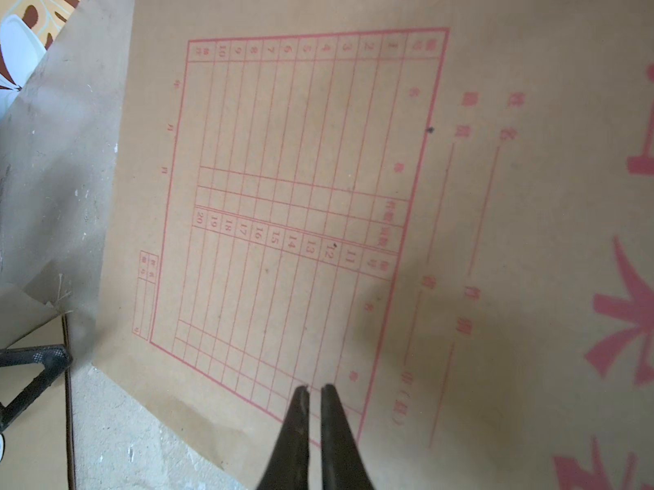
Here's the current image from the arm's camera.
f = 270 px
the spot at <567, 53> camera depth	0.095 m
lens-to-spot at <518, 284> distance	0.098 m
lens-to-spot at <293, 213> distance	0.130 m
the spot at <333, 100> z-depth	0.122 m
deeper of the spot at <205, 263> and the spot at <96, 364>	the spot at <96, 364>
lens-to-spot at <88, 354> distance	0.216 m
